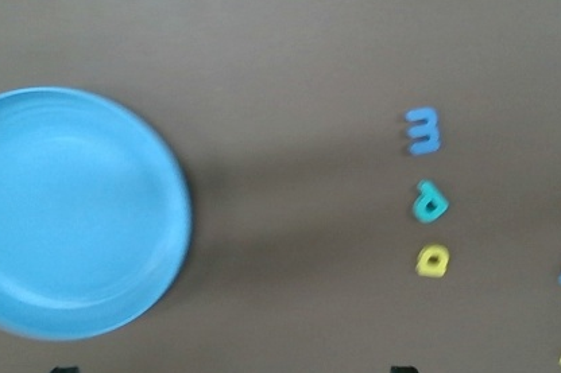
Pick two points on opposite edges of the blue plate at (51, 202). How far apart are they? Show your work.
Physical span ≈ 19.6 cm
Edges: (52, 88), (52, 338)
Apparent span = 338 − 88 = 250 px
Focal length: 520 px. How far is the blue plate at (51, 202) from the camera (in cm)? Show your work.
Distance from the camera = focal length × physical span ÷ apparent span = 520 × 19.6 ÷ 250 = 40.8 cm
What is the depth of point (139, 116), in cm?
40.9
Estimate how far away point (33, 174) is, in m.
0.402
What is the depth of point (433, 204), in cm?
44.2
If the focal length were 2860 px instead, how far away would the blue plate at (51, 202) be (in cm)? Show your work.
Distance from the camera = focal length × physical span ÷ apparent span = 2860 × 19.6 ÷ 250 = 224.2 cm
